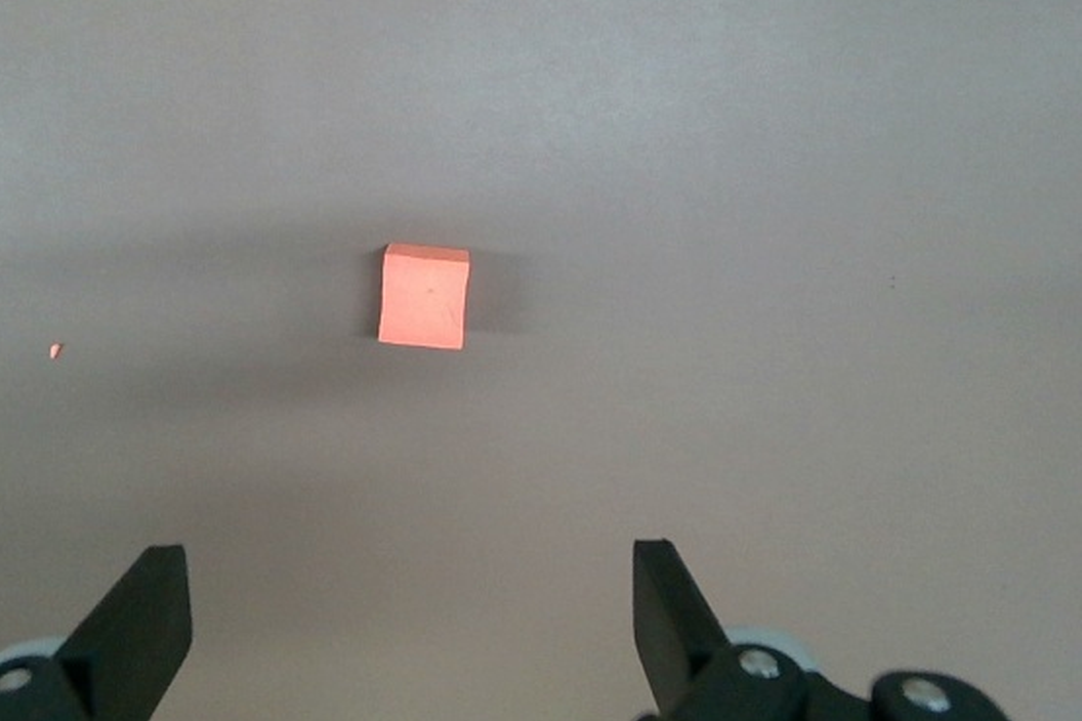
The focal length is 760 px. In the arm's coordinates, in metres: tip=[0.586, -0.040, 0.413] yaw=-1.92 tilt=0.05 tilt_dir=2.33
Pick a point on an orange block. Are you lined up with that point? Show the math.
Orange block: pixel (424, 276)
Going straight down, the gripper lands at: (452, 281)
Offset right in the image ≈ -0.019 m
Offset up in the image ≈ 0.004 m
Image right, in the arm's axes = (cos(yaw), sin(yaw)) = (cos(-1.92), sin(-1.92)) = (-0.342, -0.940)
Image up, in the arm's axes = (-sin(yaw), cos(yaw)) = (0.940, -0.342)
Move = offset right × image right + offset up × image up = -0.019 × (-0.342, -0.940) + 0.004 × (0.940, -0.342) = (0.010, 0.016) m
Target = tip + move = (0.586, -0.040) + (0.010, 0.016) = (0.596, -0.024) m
Distance to move = √(0.010² + 0.016²) = 0.019 m
Lined up (within 0.02 m)? 0.019 < 0.02, so yes
